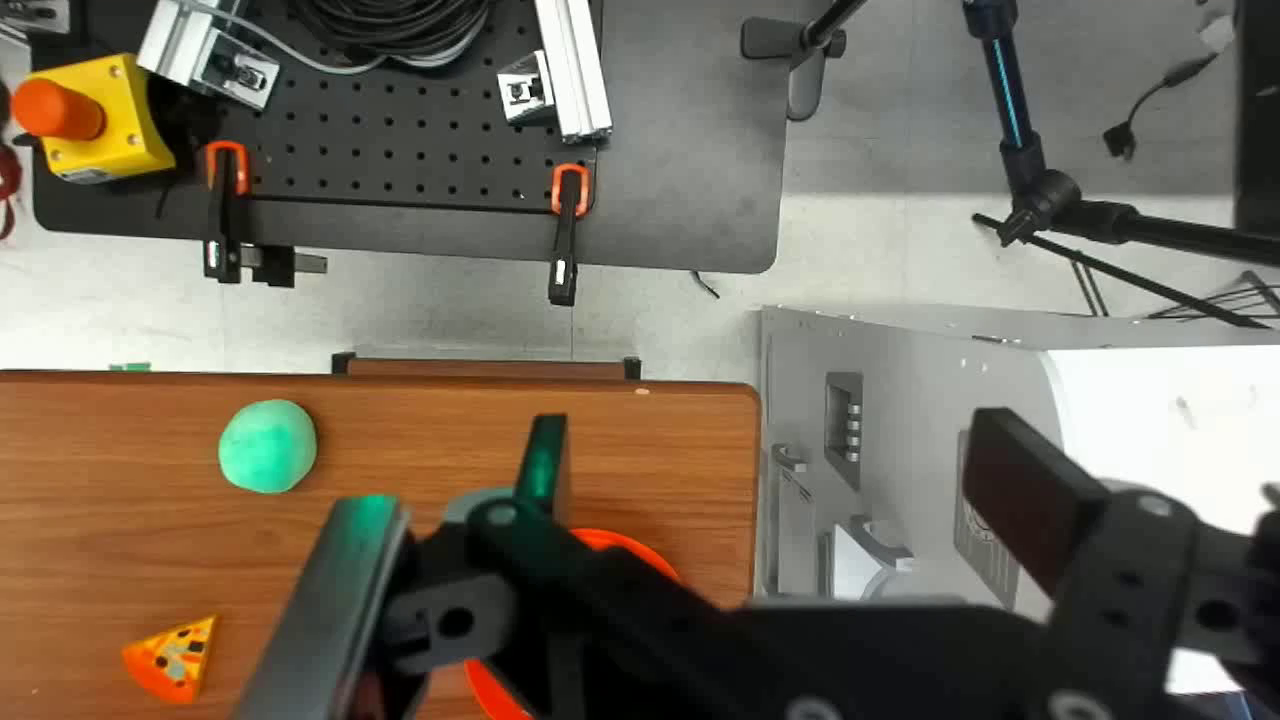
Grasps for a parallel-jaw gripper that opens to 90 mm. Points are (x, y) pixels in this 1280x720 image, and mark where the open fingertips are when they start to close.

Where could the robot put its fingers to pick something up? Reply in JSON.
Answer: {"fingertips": [[246, 393], [301, 497]]}

